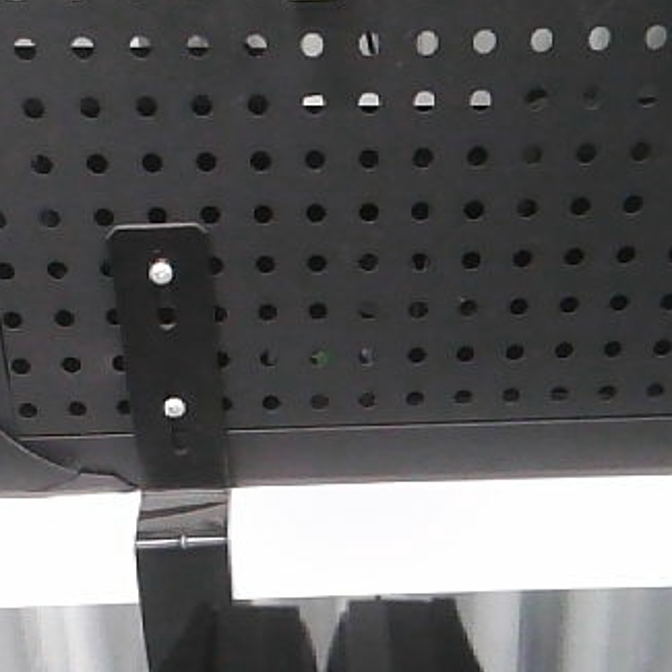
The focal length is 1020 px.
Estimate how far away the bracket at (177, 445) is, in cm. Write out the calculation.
True size ≈ 2.9 cm
Opposite edges: (139, 449), (224, 441)
Apparent size = √((224 − 139)² + (449 − 441)²) = 85 px
Depth = focal length × true size / apparent size = 1020 × 2.9 / 85 = 34.8 cm
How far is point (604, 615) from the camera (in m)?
1.21
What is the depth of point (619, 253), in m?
0.33
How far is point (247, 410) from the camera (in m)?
0.35
